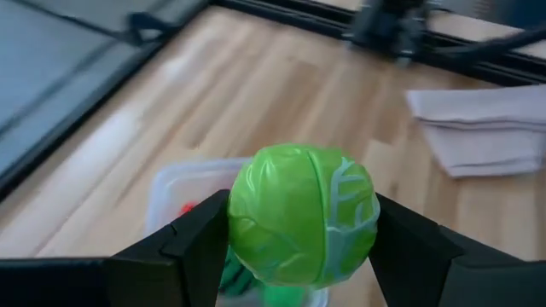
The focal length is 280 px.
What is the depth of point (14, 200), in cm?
36.5
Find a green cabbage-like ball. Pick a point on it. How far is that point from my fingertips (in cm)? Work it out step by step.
Where the fingertips would meet: at (300, 204), depth ≈ 11.0 cm
Green cabbage-like ball: at (304, 212), depth ≈ 8.2 cm
Forward = object depth - fingertip depth = 8.2 - 11.0 = -2.8 cm
Right of the fingertips ≈ -0.1 cm
Down from the fingertips ≈ -0.2 cm
Straight-line distance = √(forward² + right² + down²) = √((-2.8)² + (-0.1)² + (-0.2)²) = 2.8 cm
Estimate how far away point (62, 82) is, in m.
1.744
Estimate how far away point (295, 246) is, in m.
0.083
